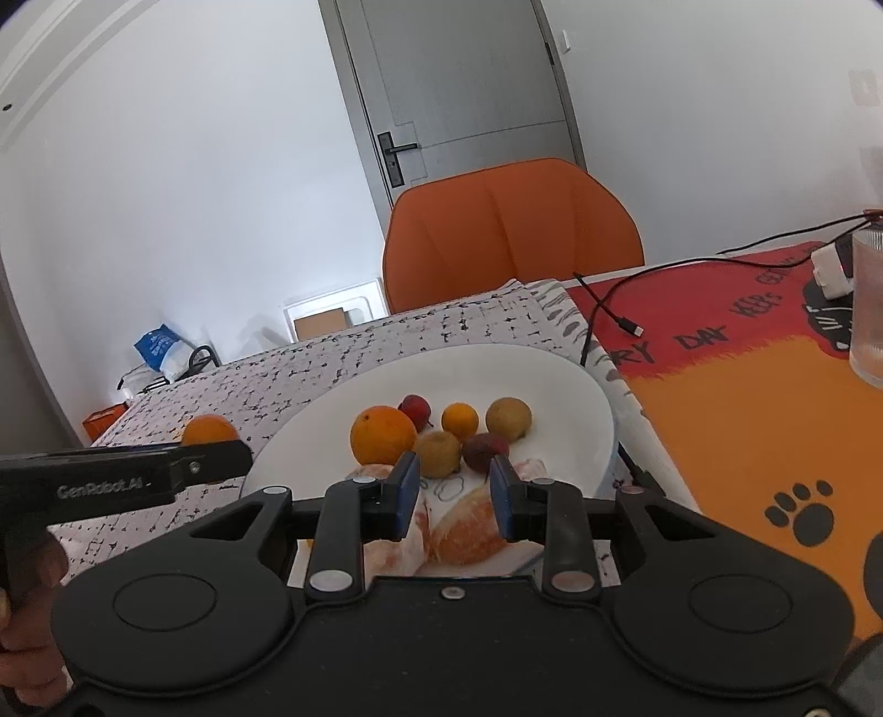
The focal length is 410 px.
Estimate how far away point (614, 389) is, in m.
0.250
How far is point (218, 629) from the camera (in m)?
0.040
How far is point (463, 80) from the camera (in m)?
1.356
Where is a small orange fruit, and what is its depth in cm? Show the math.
Pixel: (381, 434)
Endpoints: (350, 436), (416, 434)
Apparent size = √((416 - 350)² + (436 - 434)²) = 66 px
Actual size ≈ 3.9 cm
Depth = focal length × actual size / apparent size = 410 × 3.9 / 66 = 24.2 cm
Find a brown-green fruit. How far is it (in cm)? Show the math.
Pixel: (510, 419)
Endpoints: (489, 407), (529, 428)
Apparent size = √((529 - 489)² + (428 - 407)²) = 45 px
Actual size ≈ 2.6 cm
Depth = focal length × actual size / apparent size = 410 × 2.6 / 45 = 23.7 cm
